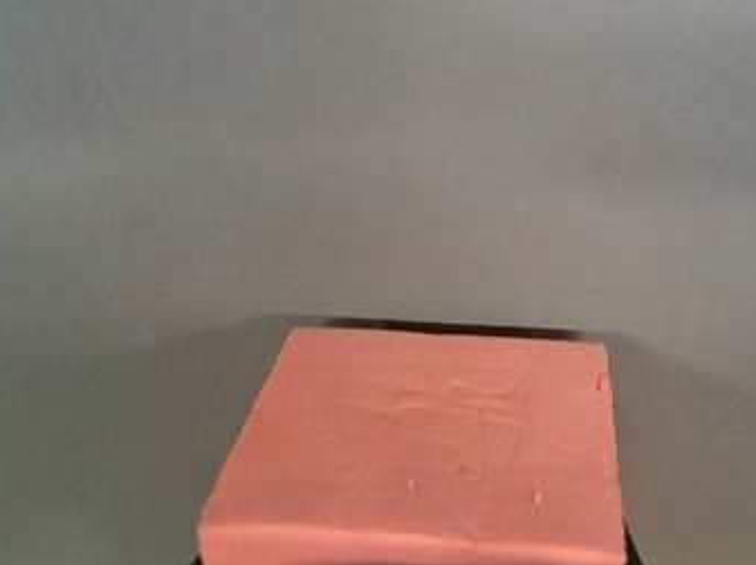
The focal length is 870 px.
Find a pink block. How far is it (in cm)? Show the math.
Position in the image: (411, 530)
Endpoints: (200, 539), (622, 539)
Size in the image = 622 - 200 = 422 px
Actual size ≈ 5.8 cm
Depth = focal length × actual size / size in the image = 870 × 5.8 / 422 = 12.0 cm
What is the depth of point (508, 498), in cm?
12.6
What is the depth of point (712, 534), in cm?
19.6
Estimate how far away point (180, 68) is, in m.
0.17
